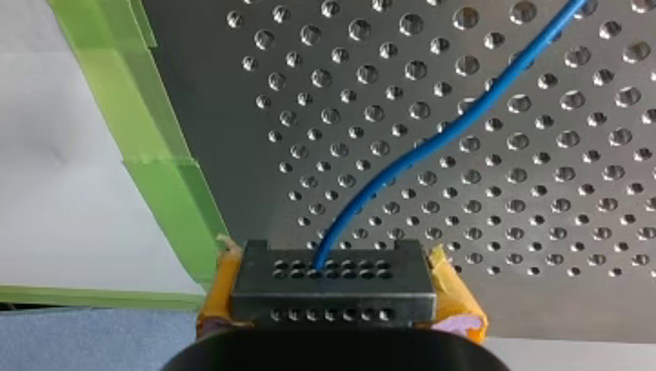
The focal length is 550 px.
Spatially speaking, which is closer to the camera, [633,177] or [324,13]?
[324,13]

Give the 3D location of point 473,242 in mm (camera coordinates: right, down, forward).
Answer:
(78, 31, 294)

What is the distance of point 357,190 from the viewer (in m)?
0.282

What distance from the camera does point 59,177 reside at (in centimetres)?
32.2

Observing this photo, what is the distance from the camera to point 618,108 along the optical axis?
223 mm

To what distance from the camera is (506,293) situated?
321 mm

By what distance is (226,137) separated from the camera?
0.273 m

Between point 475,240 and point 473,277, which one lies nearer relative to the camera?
point 475,240

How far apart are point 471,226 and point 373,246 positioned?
57 millimetres

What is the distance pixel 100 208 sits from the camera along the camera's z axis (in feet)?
1.102

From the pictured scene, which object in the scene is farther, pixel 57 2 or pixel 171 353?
pixel 171 353

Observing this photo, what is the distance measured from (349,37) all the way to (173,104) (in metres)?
0.095

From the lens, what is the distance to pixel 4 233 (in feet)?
1.235

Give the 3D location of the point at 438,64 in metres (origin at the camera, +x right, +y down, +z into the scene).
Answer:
(0.045, -0.049, 0.223)

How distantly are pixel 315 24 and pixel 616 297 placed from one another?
0.224 m

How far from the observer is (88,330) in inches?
17.44

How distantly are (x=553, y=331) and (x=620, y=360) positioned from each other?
5.4 centimetres

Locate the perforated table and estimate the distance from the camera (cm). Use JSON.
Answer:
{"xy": [571, 233], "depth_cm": 27.6}

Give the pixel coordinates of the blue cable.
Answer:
[446,137]
